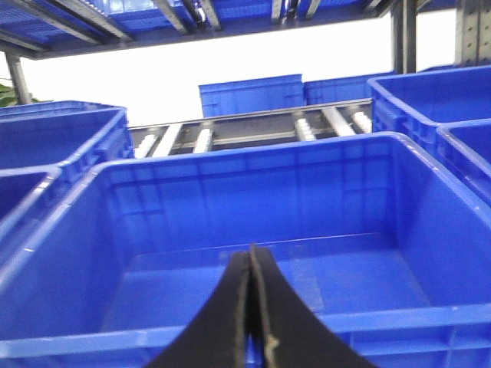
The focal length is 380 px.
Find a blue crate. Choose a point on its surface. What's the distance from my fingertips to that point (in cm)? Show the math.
Where the fingertips would meet: at (252, 278), depth: about 11.7 cm
Blue crate: at (277, 92), depth: about 154.9 cm
Ahead = object depth - fingertip depth = 154.9 - 11.7 = 143.2 cm
Right of the fingertips: about 13.8 cm
Down from the fingertips: about -37.2 cm
Total distance = sqrt(ahead^2 + right^2 + down^2) = sqrt(143.2^2 + 13.8^2 + (-37.2)^2) = 148.6 cm
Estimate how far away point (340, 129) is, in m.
1.003
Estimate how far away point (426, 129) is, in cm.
54.8
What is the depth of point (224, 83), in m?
1.536
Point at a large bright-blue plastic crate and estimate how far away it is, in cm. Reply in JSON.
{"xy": [443, 105], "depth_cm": 83.6}
